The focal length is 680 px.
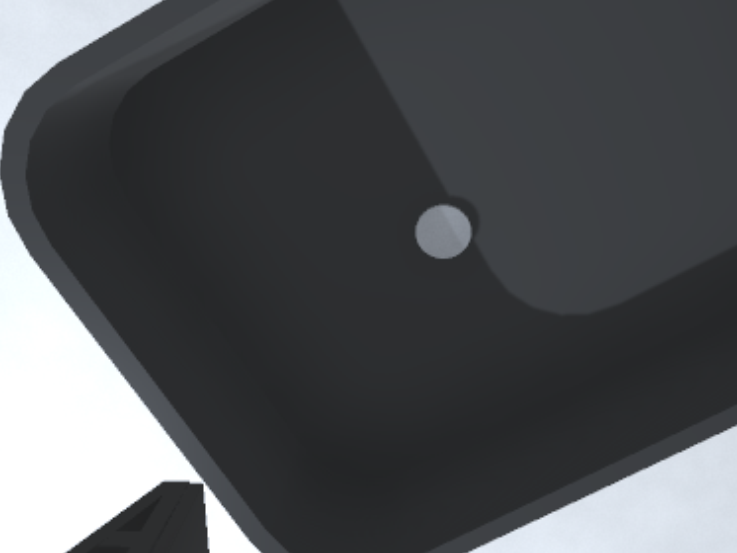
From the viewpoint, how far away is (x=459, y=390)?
0.246 meters

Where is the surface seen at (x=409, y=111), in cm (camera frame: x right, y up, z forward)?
(1.3, 5.3, 21.2)

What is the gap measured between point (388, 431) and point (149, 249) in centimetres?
10.4

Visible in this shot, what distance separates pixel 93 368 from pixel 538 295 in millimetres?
159

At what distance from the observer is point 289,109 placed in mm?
215

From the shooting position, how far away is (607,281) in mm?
226

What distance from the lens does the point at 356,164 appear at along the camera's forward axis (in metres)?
0.220

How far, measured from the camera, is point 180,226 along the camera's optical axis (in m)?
0.233

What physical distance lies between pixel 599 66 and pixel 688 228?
0.208 feet

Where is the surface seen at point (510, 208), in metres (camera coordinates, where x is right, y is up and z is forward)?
(0.047, 0.023, 0.220)

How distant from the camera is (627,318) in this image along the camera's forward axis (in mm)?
231

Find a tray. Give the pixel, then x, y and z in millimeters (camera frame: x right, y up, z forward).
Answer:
[597,121], at (73, 50, 207)

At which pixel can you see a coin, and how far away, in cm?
(443, 232), 22.3 cm

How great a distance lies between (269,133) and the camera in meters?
0.219

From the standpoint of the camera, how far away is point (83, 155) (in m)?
0.210
